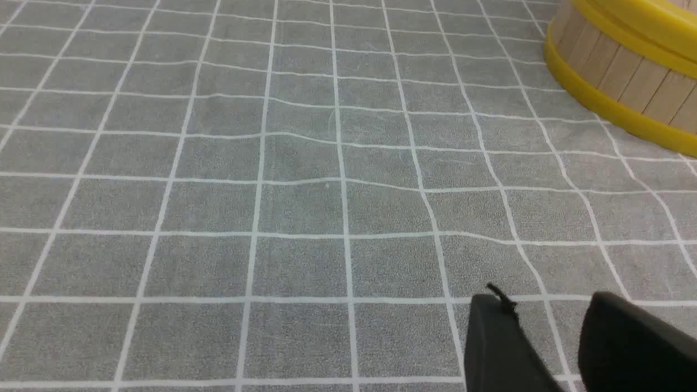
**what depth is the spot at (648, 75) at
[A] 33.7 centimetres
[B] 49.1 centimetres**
[A] 33.7 centimetres

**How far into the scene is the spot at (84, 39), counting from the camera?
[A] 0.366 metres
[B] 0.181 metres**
[A] 0.366 metres

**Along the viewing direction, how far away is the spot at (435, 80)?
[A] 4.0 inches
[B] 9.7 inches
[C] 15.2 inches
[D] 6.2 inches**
[C] 15.2 inches

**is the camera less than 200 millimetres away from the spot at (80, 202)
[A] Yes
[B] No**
[B] No

